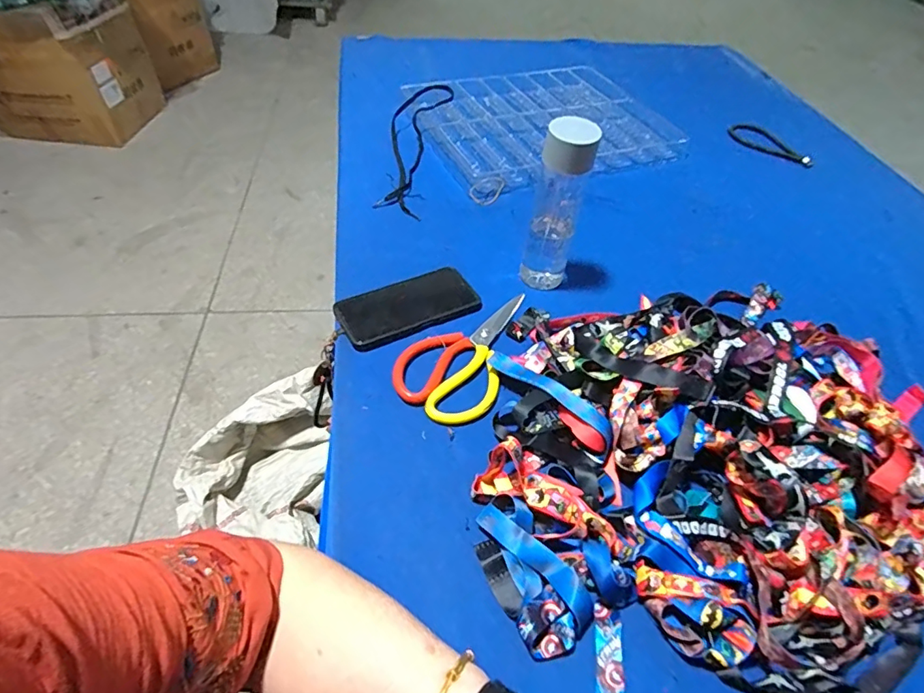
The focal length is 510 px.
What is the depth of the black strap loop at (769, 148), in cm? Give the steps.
Opposite edges: (726, 130), (813, 162)
Physical size across the line of sight ≈ 17.7 cm
Size in pixels = √((813 - 726)² + (162 - 130)²) = 93 px
Distance from the camera = focal length × physical size / size in pixels = 510 × 17.7 / 93 = 97.1 cm
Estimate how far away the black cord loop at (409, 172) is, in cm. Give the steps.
Opposite edges: (445, 83), (406, 215)
Physical size across the line of sight ≈ 23.0 cm
Size in pixels = √((445 - 406)² + (215 - 83)²) = 138 px
Distance from the camera = focal length × physical size / size in pixels = 510 × 23.0 / 138 = 85.0 cm
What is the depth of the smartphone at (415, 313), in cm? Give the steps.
Opposite edges: (341, 330), (471, 286)
Physical size across the line of sight ≈ 16.5 cm
Size in pixels = √((471 - 341)² + (330 - 286)²) = 137 px
Distance from the camera = focal length × physical size / size in pixels = 510 × 16.5 / 137 = 61.4 cm
